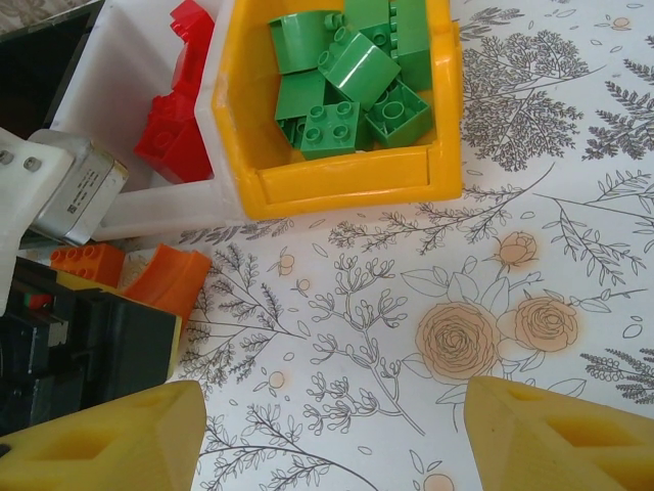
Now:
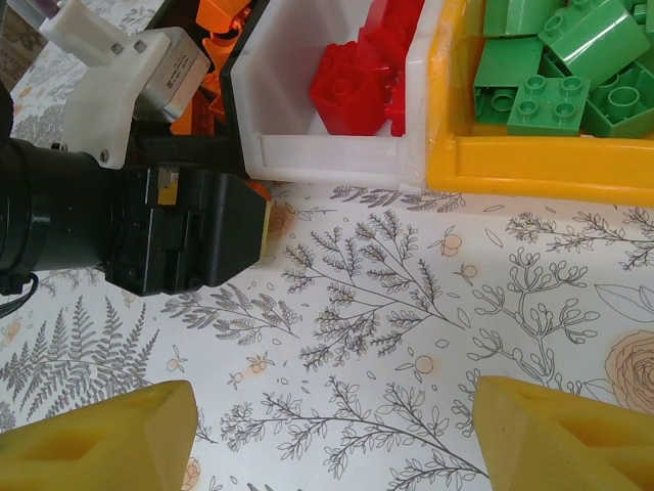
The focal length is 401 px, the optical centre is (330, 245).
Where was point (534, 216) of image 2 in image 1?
[350, 223]
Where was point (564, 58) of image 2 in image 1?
[339, 86]
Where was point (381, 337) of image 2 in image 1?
[238, 364]
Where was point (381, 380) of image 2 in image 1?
[242, 404]
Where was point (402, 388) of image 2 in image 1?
[260, 406]
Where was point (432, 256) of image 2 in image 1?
[272, 278]
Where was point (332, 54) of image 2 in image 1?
[158, 107]
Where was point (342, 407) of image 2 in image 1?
[212, 440]
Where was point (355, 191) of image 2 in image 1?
[200, 232]
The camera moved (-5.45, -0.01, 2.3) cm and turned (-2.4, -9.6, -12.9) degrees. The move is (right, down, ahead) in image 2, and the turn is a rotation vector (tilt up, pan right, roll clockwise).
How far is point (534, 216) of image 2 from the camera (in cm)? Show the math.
Same point in image 1: (350, 223)
Lens distortion: small
Corrected for the turn = (350, 223) rotated by (2.4, 9.6, 12.9) degrees = (425, 218)
Disparity in x = 425 − 534 = -109 px
Pixels from centre = 425 − 330 = 95 px
Depth = (focal length × move right − pixels from centre × move ahead) ÷ disparity = (401 × (-5.45) − 95 × 2.3) ÷ (-109) = (-2185.45 − 218.5) ÷ (-109) = -2403.95 ÷ (-109) = 22.1 cm
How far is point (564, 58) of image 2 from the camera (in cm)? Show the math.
Same point in image 1: (339, 86)
Lens distortion: small
Corrected for the turn = (339, 86) rotated by (2.4, 9.6, 12.9) degrees = (447, 76)
Disparity in x = 447 − 564 = -117 px
Pixels from centre = 447 − 330 = 117 px
Depth = (focal length × move right − pixels from centre × move ahead) ÷ disparity = (401 × (-5.45) − 117 × 2.3) ÷ (-117) = (-2185.45 − 269.1) ÷ (-117) = -2454.55 ÷ (-117) = 21.0 cm
